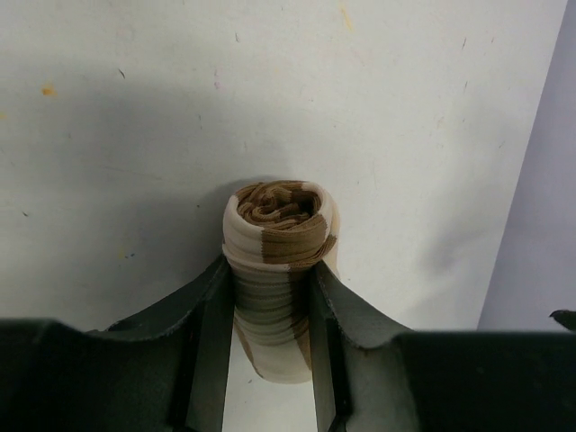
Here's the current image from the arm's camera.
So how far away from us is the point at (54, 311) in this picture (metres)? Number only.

0.118

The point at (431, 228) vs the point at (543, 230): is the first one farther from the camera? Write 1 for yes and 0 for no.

0

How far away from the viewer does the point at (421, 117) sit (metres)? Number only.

0.258

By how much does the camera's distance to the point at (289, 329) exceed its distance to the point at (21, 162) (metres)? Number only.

0.036

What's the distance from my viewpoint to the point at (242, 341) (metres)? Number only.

0.154

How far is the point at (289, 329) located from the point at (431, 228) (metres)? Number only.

0.231

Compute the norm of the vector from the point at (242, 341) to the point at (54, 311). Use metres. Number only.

0.073

